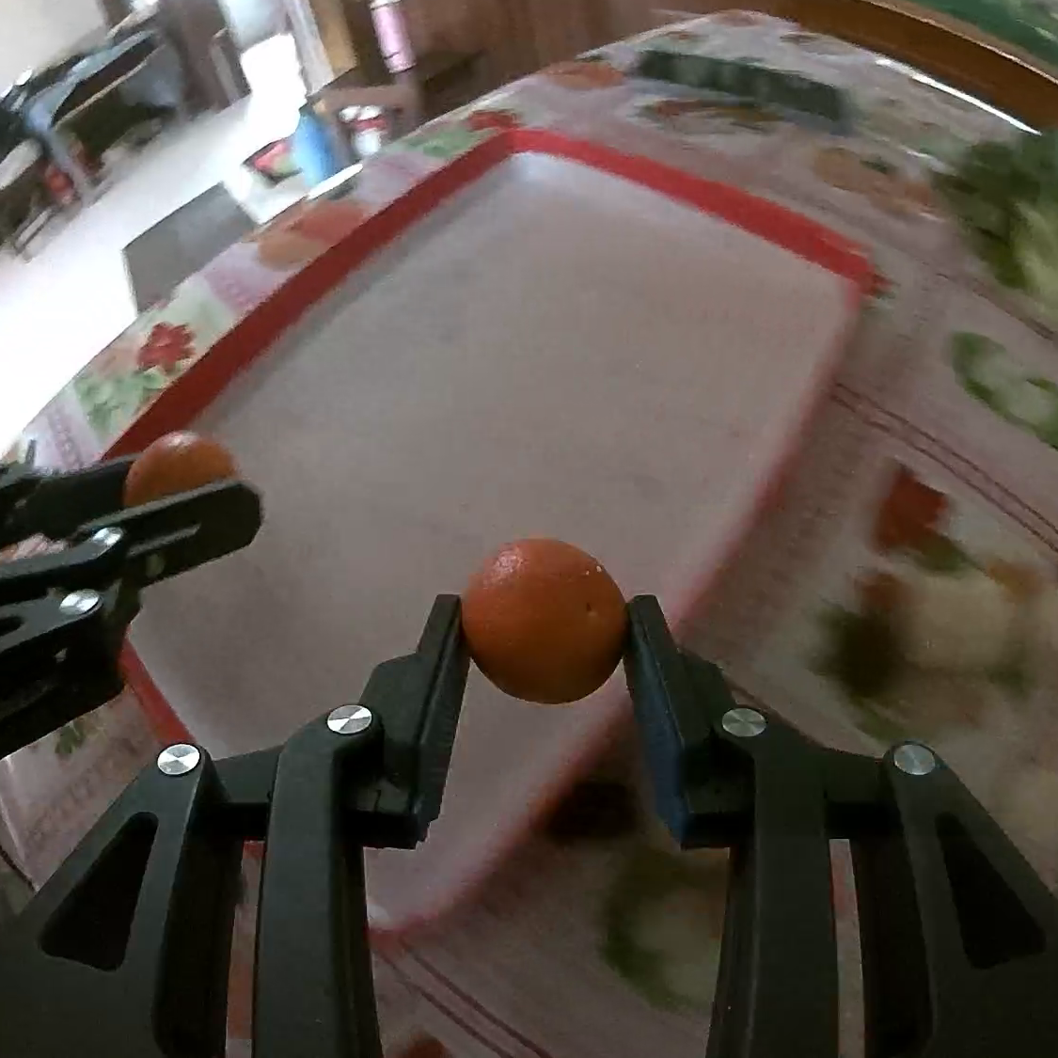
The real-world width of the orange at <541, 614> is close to 1.3 inches.
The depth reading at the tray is 8.7 inches.
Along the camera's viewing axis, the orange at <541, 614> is 4.0 inches out.
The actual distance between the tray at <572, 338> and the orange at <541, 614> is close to 5.6 inches.
